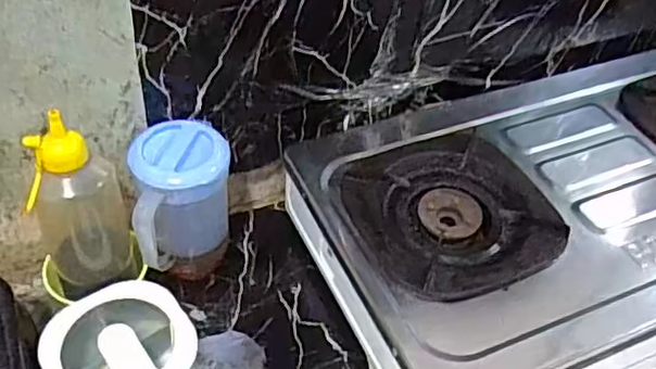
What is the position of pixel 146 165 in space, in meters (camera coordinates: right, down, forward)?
(-0.189, -0.020, 0.685)

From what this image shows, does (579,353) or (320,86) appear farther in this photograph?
(320,86)

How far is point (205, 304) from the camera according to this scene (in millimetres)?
788

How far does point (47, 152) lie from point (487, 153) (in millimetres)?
494

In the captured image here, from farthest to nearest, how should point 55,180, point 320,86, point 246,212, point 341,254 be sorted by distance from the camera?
point 246,212 → point 320,86 → point 341,254 → point 55,180

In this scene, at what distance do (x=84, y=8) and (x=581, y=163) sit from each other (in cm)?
59.5

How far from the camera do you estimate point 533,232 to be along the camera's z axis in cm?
72.0

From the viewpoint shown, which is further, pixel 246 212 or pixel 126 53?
pixel 246 212

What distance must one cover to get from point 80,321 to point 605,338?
53.1 centimetres

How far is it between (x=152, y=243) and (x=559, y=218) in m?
0.445

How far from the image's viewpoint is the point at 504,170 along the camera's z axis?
790 mm

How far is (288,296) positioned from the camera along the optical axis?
0.801 m

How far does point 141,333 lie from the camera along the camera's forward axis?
68.7 cm

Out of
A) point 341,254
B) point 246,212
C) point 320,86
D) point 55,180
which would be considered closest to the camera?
point 55,180

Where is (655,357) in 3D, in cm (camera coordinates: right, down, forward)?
(33.7, 17.9, 67.9)

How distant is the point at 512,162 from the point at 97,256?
49.3cm

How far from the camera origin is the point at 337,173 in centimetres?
77.7

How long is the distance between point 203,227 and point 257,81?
18.2cm

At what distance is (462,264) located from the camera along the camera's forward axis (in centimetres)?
69.5

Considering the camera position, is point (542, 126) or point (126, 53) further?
point (542, 126)

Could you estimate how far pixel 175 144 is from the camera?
0.706m

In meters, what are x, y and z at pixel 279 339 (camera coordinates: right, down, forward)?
(-0.056, 0.179, 0.761)

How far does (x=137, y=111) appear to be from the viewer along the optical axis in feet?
2.337
